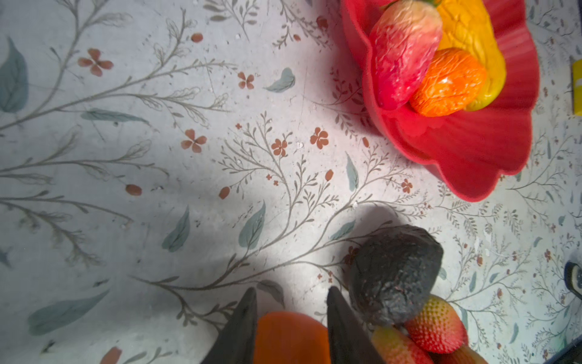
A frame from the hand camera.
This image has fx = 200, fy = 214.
the pale-red strawberry @ 437,331 left/right of gripper = Right
